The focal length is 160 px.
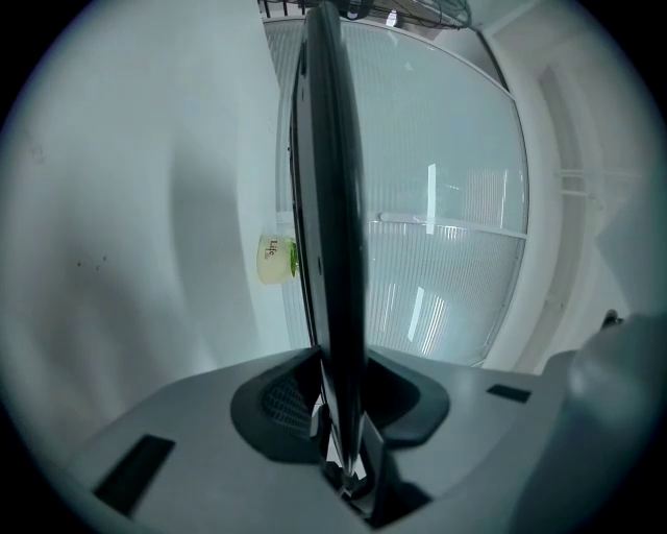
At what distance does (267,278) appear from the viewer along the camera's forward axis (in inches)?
14.38

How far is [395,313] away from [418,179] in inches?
22.80

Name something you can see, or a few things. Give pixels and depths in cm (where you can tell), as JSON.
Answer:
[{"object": "keyboard", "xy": [330, 209], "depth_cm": 6.0}, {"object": "desk", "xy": [125, 209]}, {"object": "pale pot", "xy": [273, 258], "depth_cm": 34.5}]

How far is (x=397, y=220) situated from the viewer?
556 mm

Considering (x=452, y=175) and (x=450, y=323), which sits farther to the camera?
(x=450, y=323)

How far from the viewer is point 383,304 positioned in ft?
2.18

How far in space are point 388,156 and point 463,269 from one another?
2.082 ft

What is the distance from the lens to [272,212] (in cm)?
47.0

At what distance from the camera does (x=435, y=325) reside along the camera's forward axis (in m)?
0.74

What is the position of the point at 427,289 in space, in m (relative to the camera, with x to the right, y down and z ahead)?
(0.436, 0.096, 0.666)

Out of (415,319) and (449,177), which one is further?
(415,319)

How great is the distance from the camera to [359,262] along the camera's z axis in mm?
64

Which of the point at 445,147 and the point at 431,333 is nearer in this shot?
the point at 445,147

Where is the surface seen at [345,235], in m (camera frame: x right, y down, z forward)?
(0.005, -0.014, 0.062)

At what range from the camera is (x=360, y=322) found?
0.228 ft

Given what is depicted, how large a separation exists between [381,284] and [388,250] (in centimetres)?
14.1

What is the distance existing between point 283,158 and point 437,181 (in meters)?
0.60

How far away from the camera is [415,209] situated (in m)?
0.55
